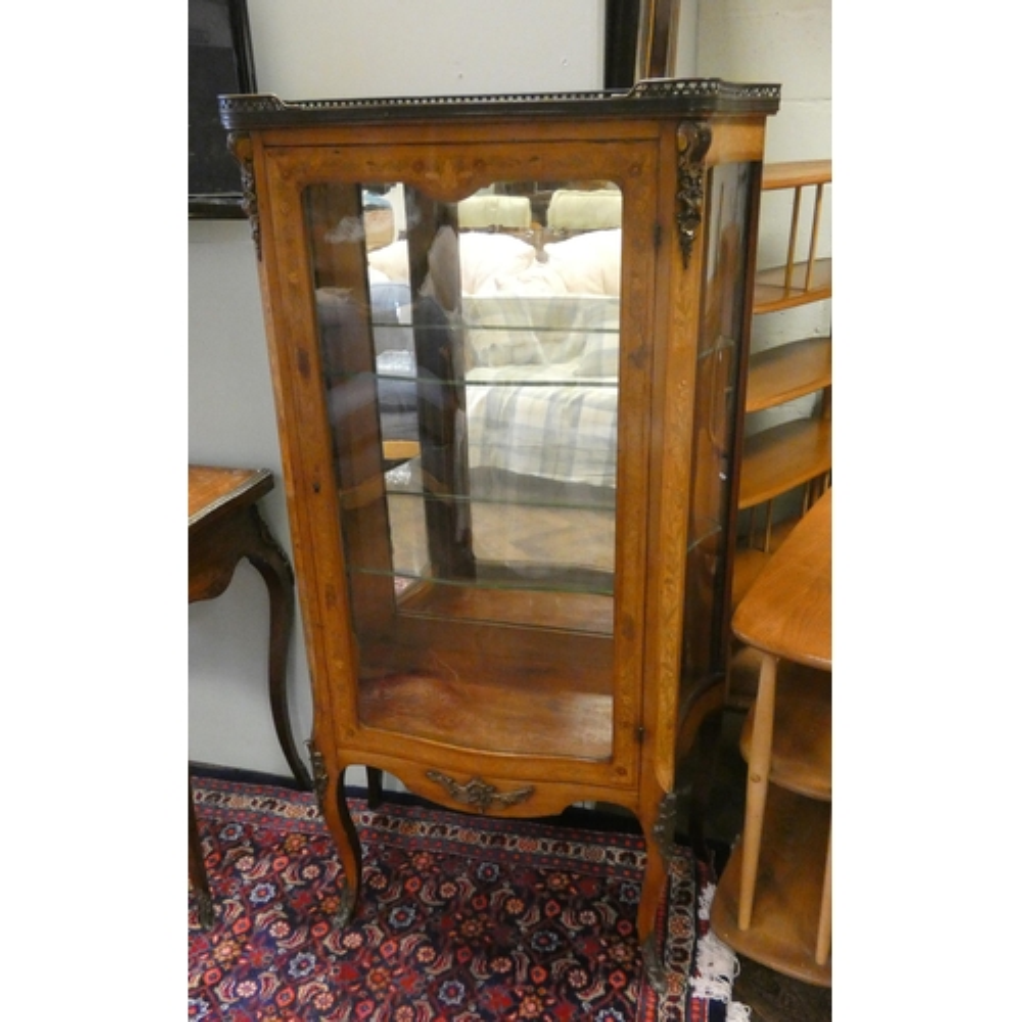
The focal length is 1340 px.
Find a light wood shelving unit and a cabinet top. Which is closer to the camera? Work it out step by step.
Light wood shelving unit: pixel (779, 389), depth ≈ 235.0 cm
Cabinet top: pixel (509, 103), depth ≈ 176.7 cm
Depths: 176.7 < 235.0
Answer: cabinet top
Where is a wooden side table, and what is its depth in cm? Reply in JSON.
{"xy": [787, 765], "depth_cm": 203.7}
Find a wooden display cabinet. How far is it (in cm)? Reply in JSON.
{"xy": [509, 436], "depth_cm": 209.3}
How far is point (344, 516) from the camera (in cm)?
209.1
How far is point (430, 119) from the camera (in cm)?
180.2
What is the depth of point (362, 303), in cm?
203.1
